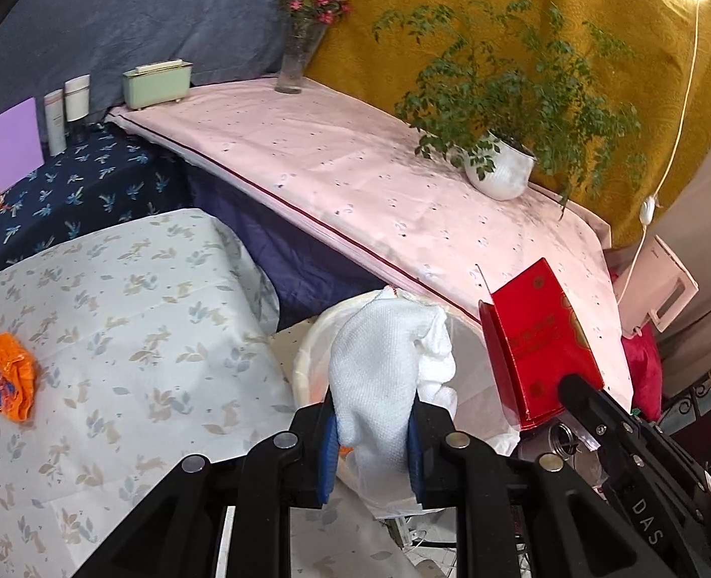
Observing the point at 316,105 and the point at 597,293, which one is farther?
the point at 316,105

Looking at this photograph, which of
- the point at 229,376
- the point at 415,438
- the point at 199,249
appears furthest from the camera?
the point at 199,249

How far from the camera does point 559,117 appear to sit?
569 millimetres

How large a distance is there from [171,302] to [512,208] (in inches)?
28.01

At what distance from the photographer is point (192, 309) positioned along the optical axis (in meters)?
0.302

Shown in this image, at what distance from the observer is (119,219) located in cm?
56.9

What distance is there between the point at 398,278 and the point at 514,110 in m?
0.553

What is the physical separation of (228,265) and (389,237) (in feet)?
0.702

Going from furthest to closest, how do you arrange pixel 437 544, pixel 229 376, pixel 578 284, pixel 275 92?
pixel 275 92
pixel 437 544
pixel 578 284
pixel 229 376

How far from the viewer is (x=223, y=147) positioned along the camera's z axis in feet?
1.561

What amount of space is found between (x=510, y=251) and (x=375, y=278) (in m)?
0.269

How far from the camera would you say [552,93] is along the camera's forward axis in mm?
447

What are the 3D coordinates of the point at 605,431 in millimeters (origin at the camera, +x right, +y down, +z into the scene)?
(110, 63, 93)

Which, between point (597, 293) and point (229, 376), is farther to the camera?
point (597, 293)

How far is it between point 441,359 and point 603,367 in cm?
42.9

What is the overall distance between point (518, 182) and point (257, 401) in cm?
67.1

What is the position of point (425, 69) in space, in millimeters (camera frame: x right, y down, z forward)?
(130, -433, 486)

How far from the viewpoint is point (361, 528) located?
7.74 inches

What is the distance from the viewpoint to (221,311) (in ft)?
1.021

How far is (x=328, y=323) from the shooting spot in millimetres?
328

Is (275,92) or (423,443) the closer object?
(423,443)

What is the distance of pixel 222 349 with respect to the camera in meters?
0.281

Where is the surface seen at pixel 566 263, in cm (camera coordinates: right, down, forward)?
(45.9, -6.0, 56.0)
